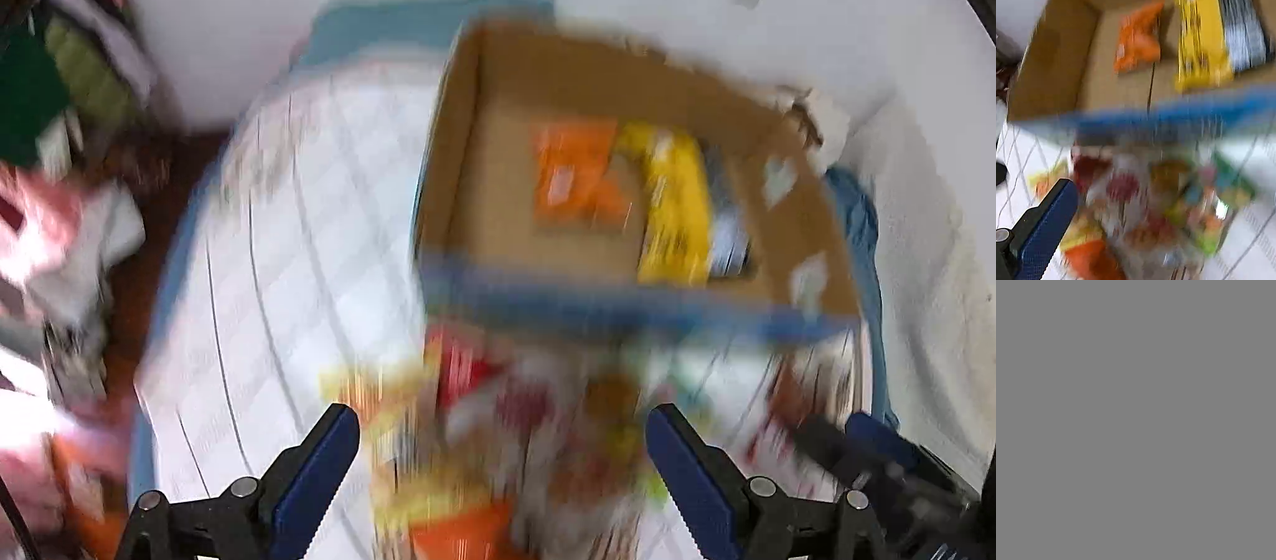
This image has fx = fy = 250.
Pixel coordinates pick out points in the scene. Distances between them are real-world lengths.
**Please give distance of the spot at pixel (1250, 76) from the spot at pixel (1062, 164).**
12.6 in

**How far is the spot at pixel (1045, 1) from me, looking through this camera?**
58.4 in

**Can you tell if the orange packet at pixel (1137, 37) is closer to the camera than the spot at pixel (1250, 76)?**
No

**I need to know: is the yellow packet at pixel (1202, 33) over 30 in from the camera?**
No

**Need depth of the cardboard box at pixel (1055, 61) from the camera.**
14.4 in

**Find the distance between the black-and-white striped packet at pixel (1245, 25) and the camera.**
10.6 in

